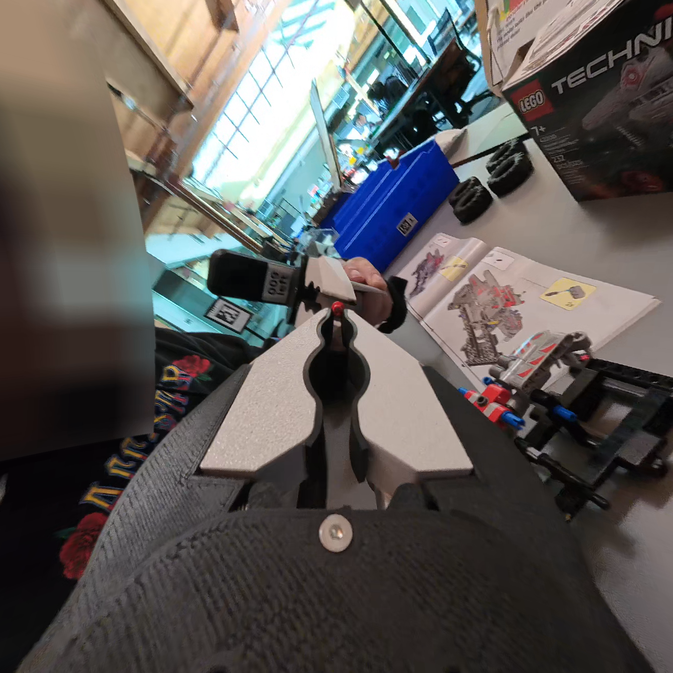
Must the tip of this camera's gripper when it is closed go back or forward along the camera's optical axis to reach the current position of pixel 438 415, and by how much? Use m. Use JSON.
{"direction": "back", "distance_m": 0.076}

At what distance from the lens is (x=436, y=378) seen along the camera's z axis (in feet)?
0.294

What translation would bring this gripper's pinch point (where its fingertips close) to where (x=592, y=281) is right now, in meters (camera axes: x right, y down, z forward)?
(0.209, -0.031, 0.078)

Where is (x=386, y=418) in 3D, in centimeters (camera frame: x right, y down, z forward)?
(1.3, 2.2, 7.6)

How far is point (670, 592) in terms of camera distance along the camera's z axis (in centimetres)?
12.1

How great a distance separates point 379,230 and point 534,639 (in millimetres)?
622

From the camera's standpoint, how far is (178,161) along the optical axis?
4589mm

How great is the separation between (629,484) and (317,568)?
0.193m

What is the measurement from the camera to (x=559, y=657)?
0.038 meters

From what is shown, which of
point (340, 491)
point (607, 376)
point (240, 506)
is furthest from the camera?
point (340, 491)

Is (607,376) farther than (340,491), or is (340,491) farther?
(340,491)

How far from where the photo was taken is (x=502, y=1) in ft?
1.118

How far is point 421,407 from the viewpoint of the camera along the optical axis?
0.259ft

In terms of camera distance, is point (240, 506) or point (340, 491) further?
point (340, 491)

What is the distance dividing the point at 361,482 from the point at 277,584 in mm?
293

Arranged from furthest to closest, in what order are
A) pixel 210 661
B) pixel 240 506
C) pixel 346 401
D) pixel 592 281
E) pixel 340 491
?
1. pixel 346 401
2. pixel 340 491
3. pixel 592 281
4. pixel 240 506
5. pixel 210 661

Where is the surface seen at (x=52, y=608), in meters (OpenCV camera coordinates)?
(-0.185, 0.177, 0.184)

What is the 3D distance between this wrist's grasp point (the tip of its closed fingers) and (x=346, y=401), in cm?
30.7

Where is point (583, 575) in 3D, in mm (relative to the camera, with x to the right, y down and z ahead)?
(42, 41, 48)

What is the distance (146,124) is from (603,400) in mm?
5520

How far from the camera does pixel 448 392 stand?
3.31 inches

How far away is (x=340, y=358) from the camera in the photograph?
0.405 m

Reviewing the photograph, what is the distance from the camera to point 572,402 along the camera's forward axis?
17.0cm

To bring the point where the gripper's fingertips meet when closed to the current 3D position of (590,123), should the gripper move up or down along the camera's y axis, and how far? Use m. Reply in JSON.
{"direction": "up", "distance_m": 0.151}

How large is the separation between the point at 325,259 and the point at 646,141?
24.6cm

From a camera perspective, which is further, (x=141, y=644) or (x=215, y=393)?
(x=215, y=393)

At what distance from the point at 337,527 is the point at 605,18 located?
29.5 centimetres
